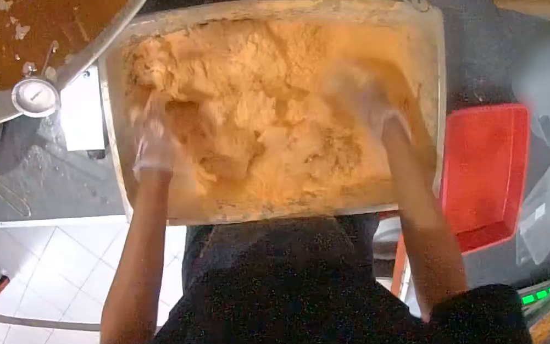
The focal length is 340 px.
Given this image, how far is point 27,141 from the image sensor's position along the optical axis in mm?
597

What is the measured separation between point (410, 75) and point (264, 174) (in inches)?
12.71

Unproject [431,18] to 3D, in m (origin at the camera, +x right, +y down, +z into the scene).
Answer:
(0.254, -0.244, 0.459)

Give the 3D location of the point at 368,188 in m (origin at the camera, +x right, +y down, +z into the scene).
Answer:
(0.169, 0.028, 0.596)

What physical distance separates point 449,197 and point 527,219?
381 millimetres

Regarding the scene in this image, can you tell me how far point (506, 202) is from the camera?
2.383ft

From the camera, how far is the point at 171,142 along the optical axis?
0.453m

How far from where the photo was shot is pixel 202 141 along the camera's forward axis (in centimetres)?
54.0

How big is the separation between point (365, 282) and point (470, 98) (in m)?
0.483

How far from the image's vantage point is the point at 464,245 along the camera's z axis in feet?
2.359

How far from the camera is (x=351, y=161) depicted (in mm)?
615

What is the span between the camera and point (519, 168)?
0.719 meters

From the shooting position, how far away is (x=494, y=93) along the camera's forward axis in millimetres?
641

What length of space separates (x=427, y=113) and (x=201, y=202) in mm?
417

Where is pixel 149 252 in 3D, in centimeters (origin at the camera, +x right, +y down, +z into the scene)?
(-16.2, 10.5, 41.2)

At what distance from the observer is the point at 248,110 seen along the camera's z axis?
0.533m
